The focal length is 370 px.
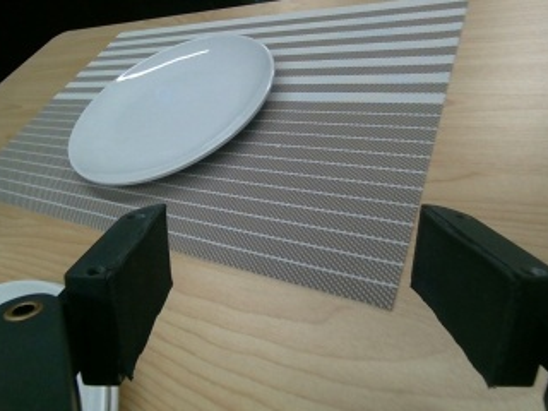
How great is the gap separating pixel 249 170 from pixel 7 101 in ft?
1.423

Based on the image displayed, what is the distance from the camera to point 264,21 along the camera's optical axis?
41.4 centimetres

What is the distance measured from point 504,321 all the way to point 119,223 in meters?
0.082

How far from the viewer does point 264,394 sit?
174 mm

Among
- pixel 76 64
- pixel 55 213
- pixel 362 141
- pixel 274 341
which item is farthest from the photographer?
pixel 76 64

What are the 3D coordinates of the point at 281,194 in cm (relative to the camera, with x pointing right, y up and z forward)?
(0.5, 0.7, 24.8)

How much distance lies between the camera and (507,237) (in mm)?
187

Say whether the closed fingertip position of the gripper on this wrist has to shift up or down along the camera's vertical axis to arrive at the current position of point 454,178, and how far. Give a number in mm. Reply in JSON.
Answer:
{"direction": "up", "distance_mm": 22}

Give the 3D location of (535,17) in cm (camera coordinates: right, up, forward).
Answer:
(19.4, 13.9, 28.1)

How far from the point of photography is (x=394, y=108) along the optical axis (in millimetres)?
266

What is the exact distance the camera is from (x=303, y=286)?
7.96 inches

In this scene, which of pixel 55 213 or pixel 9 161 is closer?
pixel 55 213

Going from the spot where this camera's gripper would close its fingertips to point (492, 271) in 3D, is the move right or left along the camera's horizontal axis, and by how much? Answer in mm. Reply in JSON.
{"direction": "right", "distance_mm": 36}

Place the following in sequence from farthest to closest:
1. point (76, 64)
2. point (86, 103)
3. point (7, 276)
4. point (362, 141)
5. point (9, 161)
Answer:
point (76, 64) → point (86, 103) → point (9, 161) → point (7, 276) → point (362, 141)

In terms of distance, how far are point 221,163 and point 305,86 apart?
100mm

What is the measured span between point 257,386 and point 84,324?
0.130 metres

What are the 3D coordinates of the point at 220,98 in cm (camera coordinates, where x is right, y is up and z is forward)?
(-4.8, 9.5, 33.0)

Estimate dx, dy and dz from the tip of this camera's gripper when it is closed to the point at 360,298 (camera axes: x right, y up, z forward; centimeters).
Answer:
(3.8, -4.1, 7.6)

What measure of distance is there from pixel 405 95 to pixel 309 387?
0.207 m

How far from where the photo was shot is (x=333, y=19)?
14.57 inches

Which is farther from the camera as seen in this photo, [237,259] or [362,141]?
[362,141]

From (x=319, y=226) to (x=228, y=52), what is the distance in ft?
0.749

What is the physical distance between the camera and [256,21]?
42.1 cm

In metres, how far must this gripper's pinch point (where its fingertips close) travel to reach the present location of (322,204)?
0.122

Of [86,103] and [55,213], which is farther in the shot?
[86,103]

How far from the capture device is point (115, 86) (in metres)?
0.388

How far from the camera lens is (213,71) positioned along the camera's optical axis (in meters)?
0.363
